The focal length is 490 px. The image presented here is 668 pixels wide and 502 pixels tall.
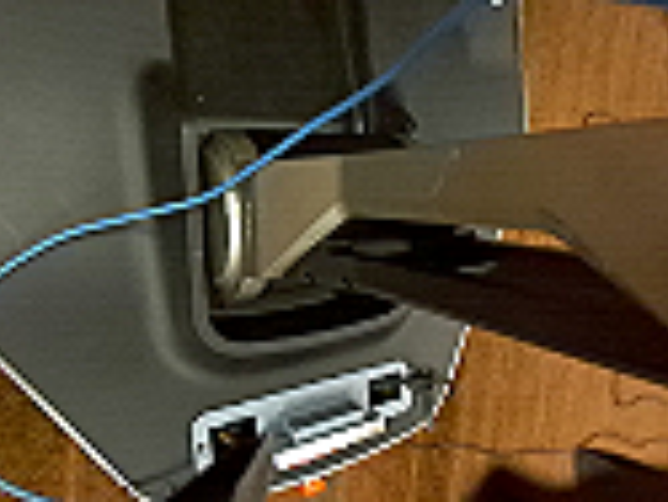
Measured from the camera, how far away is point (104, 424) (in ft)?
1.145

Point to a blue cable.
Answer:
(56, 242)

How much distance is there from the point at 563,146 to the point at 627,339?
0.065 m

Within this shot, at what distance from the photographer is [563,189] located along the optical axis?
0.142m

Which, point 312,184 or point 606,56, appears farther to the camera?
point 606,56

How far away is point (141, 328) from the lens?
14.02 inches

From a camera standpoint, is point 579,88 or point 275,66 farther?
point 579,88

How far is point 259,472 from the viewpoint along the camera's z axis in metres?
0.112

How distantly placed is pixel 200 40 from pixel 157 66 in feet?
0.205

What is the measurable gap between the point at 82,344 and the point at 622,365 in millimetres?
327

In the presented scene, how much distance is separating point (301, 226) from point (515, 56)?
431 millimetres

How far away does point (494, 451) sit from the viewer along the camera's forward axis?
1086 mm

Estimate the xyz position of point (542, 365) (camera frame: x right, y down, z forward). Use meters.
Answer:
(0.495, 0.273, 1.144)

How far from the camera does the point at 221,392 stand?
0.389 metres

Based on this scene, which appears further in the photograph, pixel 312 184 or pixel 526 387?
pixel 526 387

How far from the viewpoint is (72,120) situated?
13.31 inches

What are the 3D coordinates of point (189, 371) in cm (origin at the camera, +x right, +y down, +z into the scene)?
(-11.1, 9.2, 37.4)

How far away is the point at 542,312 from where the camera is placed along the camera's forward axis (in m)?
0.171
